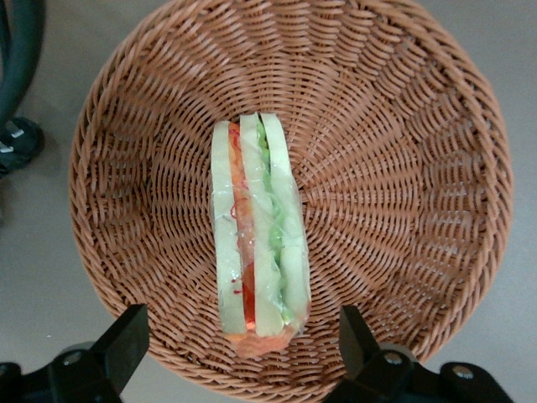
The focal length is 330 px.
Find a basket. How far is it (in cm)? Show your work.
Location: (402, 167)
Edge pixels: (70, 201), (512, 201)
Apparent size = 512 − 70 = 442 px
True size ≈ 29.1 cm
Depth = focal length × true size / apparent size = 330 × 29.1 / 442 = 21.7 cm
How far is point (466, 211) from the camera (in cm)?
21.6
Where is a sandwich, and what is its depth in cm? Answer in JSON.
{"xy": [256, 235], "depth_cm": 17.0}
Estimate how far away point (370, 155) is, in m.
0.242
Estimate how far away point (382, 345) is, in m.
0.199
